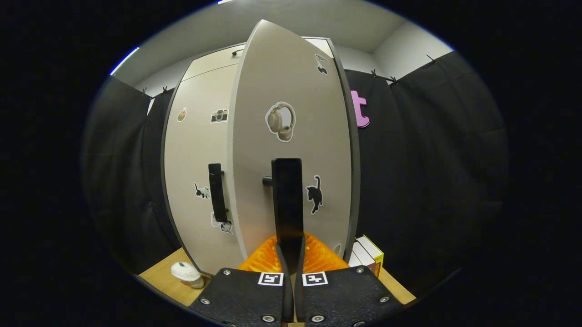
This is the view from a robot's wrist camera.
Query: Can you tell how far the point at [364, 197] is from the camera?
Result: Looking through the camera, the point at [364, 197] is about 64.7 cm away.
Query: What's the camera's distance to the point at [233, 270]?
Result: The depth of the point at [233, 270] is 6.1 cm.
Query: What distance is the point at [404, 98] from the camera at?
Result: The camera depth at the point at [404, 98] is 66.4 cm.
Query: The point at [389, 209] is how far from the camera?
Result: The image puts the point at [389, 209] at a depth of 64.9 cm.
